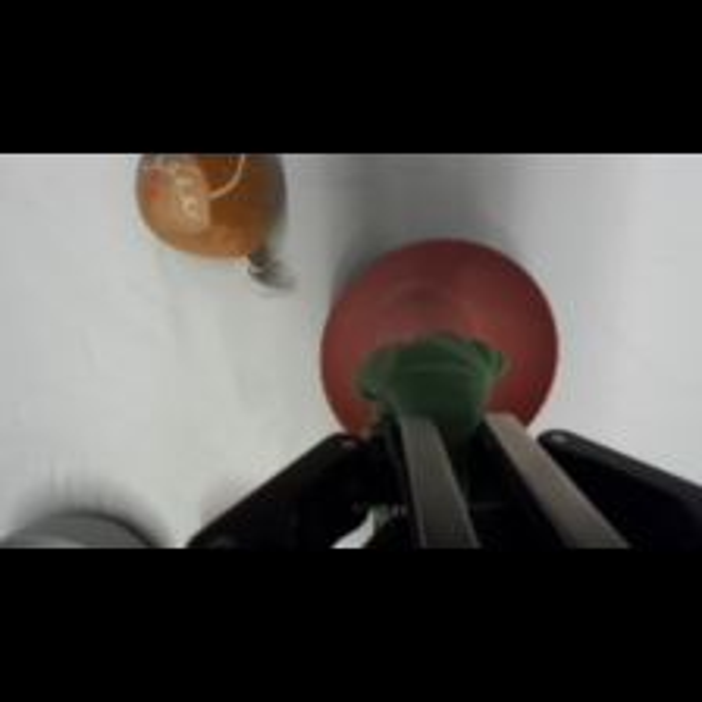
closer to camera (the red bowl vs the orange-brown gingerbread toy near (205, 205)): The orange-brown gingerbread toy.
